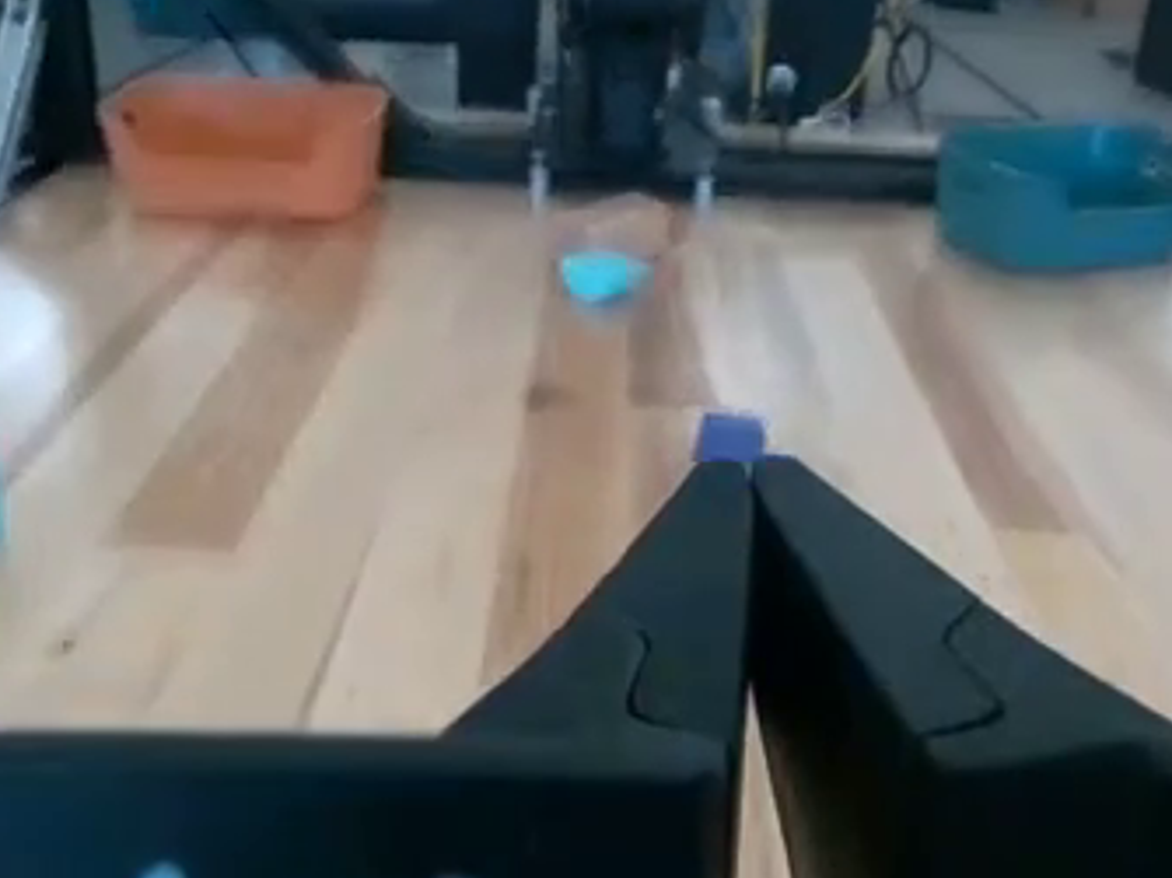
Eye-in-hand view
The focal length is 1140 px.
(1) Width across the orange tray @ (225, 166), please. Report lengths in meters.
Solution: 0.150 m
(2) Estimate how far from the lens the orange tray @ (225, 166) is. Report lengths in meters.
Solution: 0.640 m
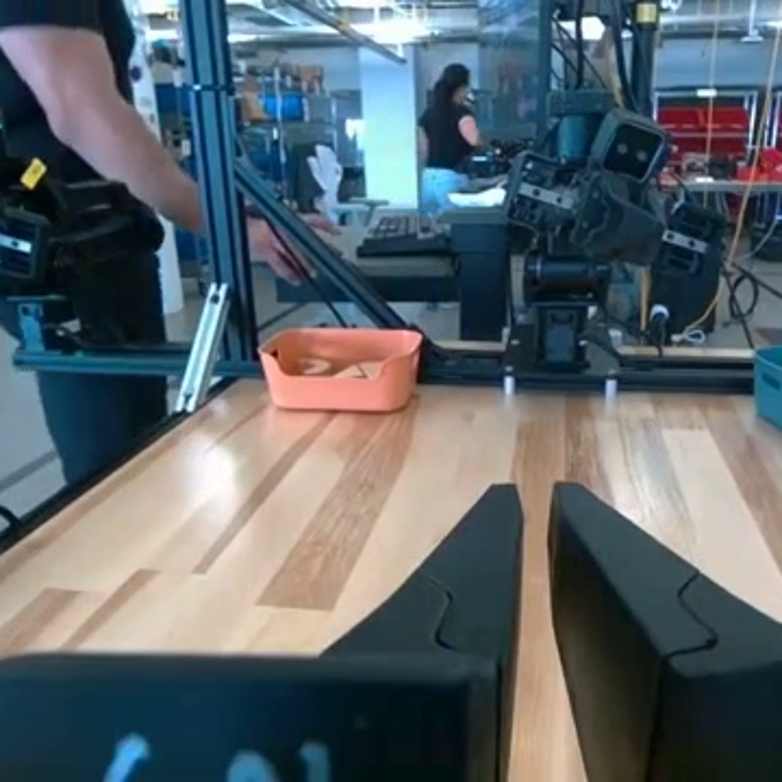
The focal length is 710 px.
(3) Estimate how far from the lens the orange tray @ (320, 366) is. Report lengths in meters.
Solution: 0.743 m
